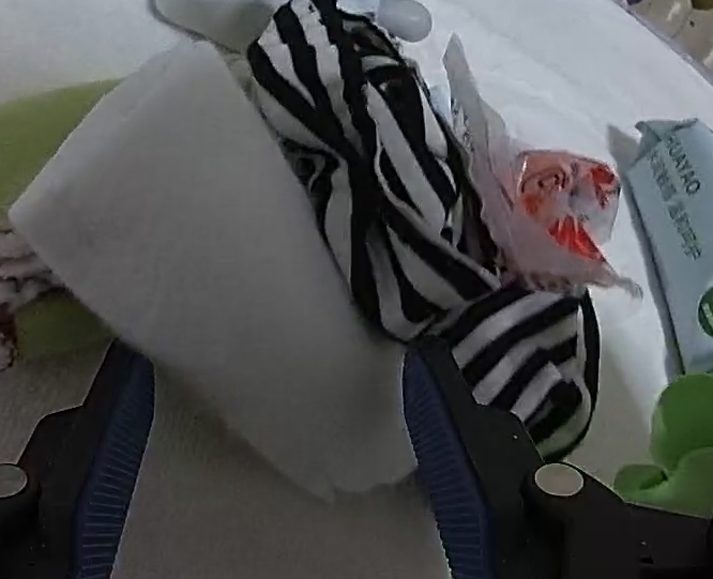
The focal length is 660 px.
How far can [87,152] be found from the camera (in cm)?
9.1

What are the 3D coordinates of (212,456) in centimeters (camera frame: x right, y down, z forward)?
(-3.1, 3.8, 14.1)

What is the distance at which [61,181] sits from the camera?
90 mm

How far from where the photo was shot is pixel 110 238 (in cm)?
9.7

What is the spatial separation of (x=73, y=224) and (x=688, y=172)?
284 millimetres

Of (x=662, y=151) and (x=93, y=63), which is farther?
(x=662, y=151)

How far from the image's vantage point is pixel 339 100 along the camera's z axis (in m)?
0.130

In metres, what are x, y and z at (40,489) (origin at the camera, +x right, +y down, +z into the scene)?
(-0.040, 0.027, 0.076)

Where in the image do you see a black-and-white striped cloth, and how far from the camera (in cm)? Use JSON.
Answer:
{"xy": [384, 184], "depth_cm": 12.5}

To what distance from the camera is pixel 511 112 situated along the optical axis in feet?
0.957

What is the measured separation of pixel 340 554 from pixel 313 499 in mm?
15

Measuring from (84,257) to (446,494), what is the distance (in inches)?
2.60

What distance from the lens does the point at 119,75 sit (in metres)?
0.178

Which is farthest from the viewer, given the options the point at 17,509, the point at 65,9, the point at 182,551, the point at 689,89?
the point at 689,89

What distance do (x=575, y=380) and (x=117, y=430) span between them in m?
0.117

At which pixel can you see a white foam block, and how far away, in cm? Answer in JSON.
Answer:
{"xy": [213, 270], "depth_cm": 10.7}

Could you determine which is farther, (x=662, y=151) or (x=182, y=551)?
(x=662, y=151)

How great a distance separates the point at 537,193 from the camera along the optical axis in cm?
14.0

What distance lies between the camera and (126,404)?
0.323 feet
